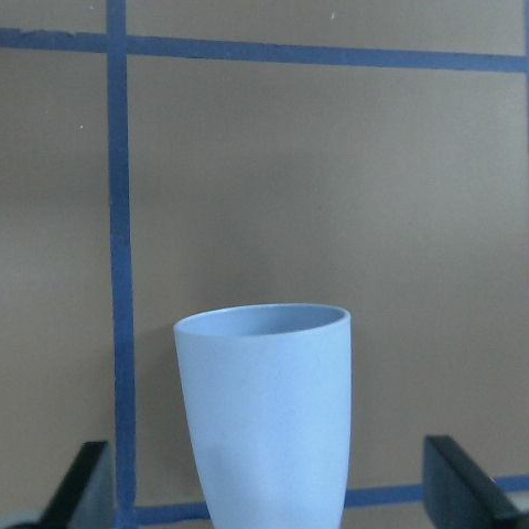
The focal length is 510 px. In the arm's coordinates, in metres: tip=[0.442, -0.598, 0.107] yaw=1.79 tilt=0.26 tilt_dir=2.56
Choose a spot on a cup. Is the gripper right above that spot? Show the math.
Cup: pixel (266, 368)
Spot straight below the gripper: (233, 415)
Gap right in the image: about 0.012 m
Gap up in the image: about 0.021 m
Image right, in the arm's axes = (cos(yaw), sin(yaw)) = (cos(1.79), sin(1.79)) = (-0.217, 0.976)
Image up, in the arm's axes = (-sin(yaw), cos(yaw)) = (-0.976, -0.217)
Move = gap right * image right + gap up * image up = 0.012 * (-0.217, 0.976) + 0.021 * (-0.976, -0.217) = (-0.023, 0.007) m
Target = tip + move = (0.442, -0.598) + (-0.023, 0.007) = (0.419, -0.591) m
Length of the move = sqrt((-0.023)^2 + 0.007^2) = 0.024 m
Lined up (within 0.02 m)? 0.024 >= 0.02, so no
